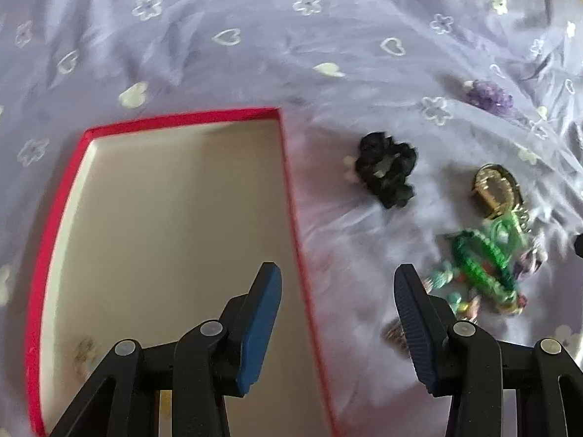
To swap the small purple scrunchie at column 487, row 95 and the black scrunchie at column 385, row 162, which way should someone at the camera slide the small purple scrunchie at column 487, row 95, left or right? left
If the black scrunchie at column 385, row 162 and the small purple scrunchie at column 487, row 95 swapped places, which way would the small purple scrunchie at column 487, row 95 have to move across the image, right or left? left
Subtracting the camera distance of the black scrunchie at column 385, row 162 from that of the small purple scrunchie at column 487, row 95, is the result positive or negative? positive
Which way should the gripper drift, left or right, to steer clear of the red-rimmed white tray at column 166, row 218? right
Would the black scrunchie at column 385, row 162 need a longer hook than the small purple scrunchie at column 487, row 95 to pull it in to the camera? no
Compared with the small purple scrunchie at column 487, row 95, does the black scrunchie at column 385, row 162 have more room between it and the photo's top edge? yes
